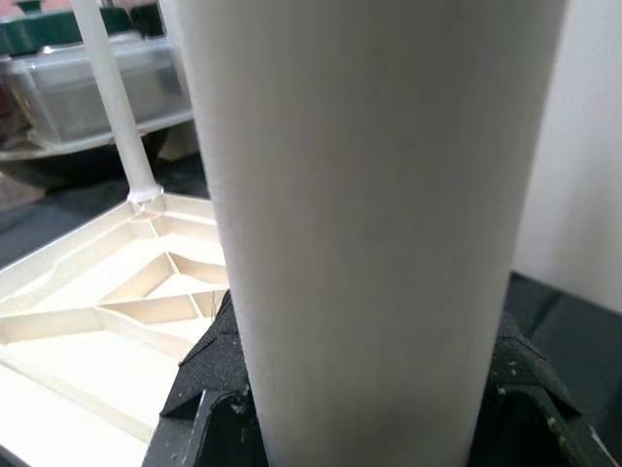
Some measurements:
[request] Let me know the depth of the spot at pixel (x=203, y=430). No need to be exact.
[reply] 2 in
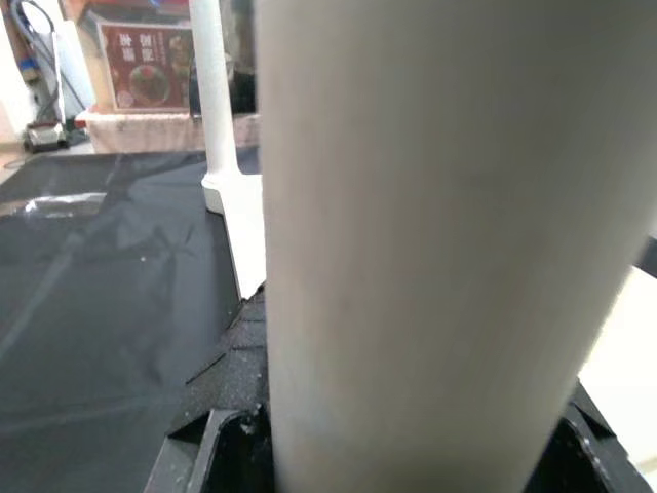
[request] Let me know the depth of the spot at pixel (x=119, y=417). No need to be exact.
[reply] 10 in
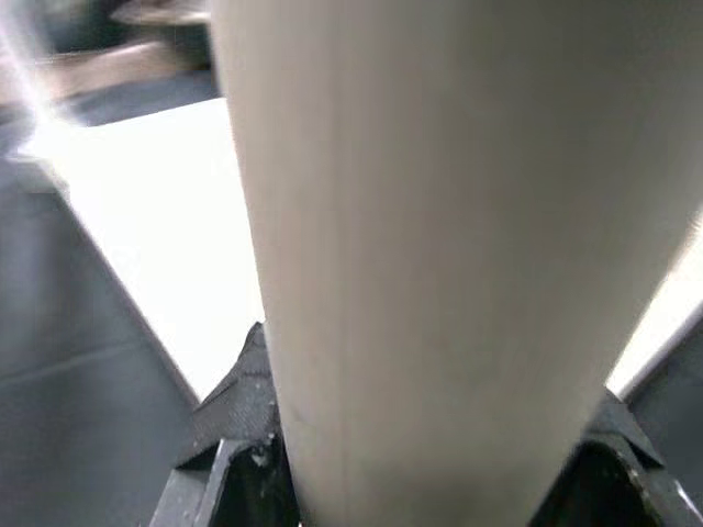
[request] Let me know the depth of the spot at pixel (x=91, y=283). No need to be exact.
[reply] 12 in
